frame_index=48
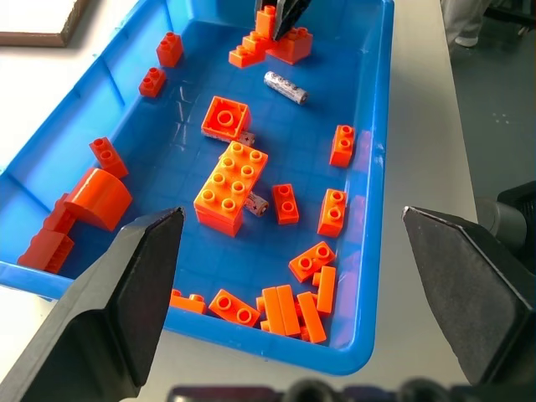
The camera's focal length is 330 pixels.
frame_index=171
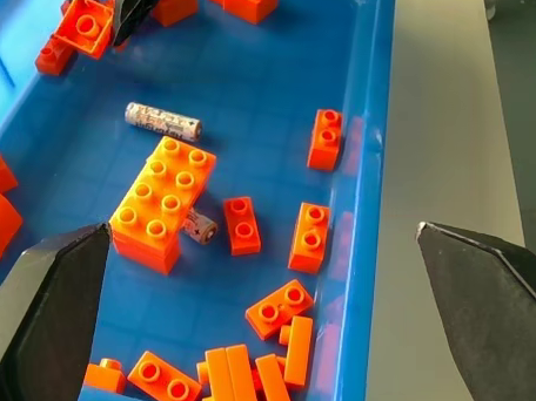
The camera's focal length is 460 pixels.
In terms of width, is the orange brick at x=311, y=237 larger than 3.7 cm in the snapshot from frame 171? No.
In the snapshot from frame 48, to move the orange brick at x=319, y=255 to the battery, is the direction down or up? Up.
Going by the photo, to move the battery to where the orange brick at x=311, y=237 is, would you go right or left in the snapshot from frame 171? Right.
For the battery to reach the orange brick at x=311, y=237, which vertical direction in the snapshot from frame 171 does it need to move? Down.
